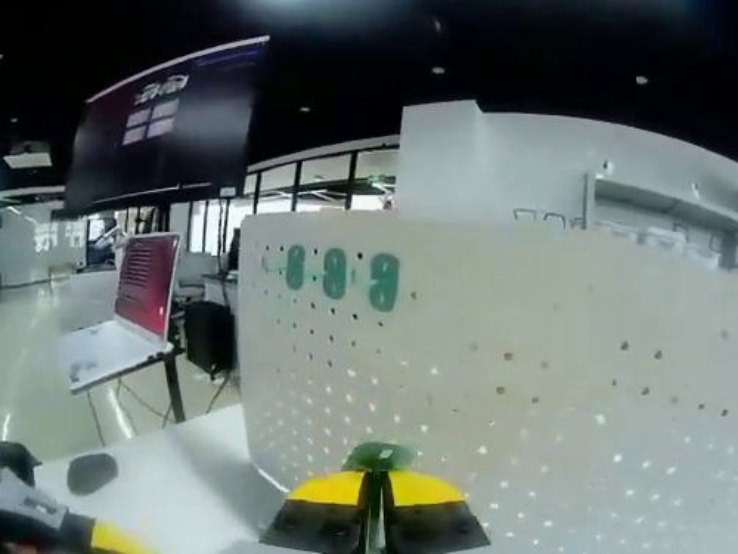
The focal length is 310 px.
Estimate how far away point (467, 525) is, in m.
0.064
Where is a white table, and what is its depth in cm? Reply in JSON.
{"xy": [176, 477], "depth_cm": 36.1}
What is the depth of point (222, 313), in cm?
232.4
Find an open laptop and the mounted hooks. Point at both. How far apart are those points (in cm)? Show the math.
Open laptop: pixel (124, 315), depth ≈ 63.1 cm
Mounted hooks: pixel (337, 272), depth ≈ 26.8 cm
Gap in the image plane ≈ 61.6 cm
Depth gap = 63.1 - 26.8 = 36.3 cm
Straight-line distance = √(gap in the image plane² + depth gap²) = √(61.6² + 36.3²) = 71.5 cm
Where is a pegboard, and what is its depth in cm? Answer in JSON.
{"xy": [574, 389], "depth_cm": 17.0}
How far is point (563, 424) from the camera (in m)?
0.176
